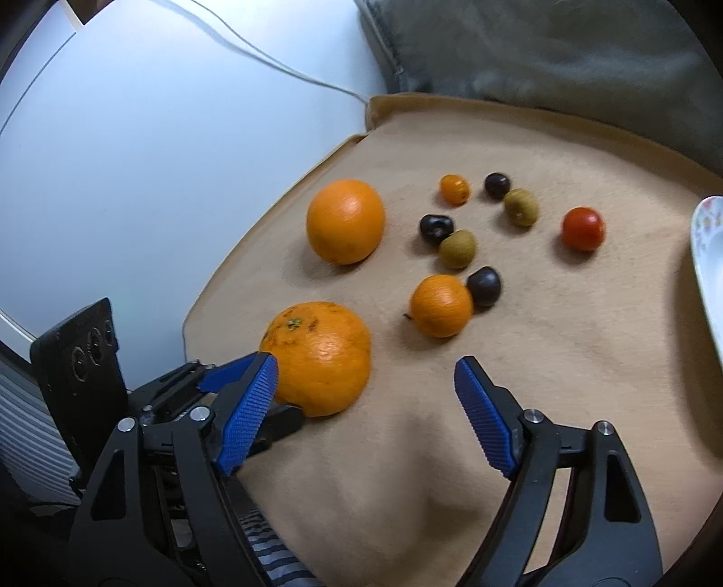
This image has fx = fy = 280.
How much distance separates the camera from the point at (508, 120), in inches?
9.4 inches
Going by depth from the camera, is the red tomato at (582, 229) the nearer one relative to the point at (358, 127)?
yep
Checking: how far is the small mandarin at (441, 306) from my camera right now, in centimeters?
14.5 centimeters
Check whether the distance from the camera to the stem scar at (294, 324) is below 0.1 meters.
nope
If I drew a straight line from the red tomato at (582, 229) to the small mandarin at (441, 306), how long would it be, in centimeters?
10.8 centimeters
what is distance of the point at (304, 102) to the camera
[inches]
11.3 inches
